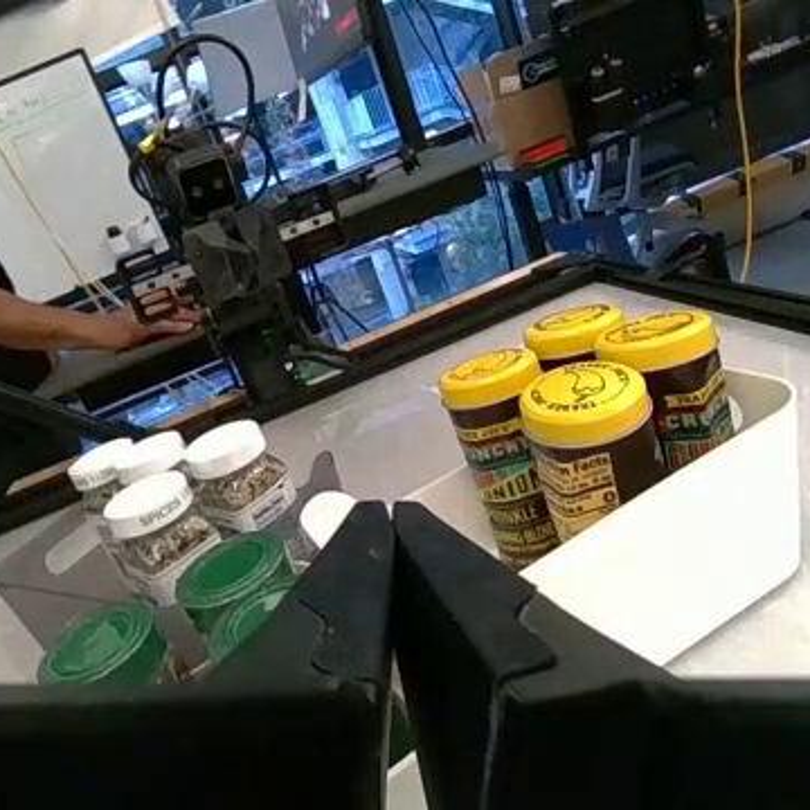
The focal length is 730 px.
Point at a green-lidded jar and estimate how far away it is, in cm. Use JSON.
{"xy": [246, 565], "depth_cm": 26.5}
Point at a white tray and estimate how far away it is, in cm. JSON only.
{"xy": [696, 550], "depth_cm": 27.9}
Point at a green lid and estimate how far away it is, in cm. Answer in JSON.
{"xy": [111, 649], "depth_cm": 25.5}
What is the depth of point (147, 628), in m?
0.258
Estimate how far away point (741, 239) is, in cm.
328.2
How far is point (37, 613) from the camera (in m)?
0.447
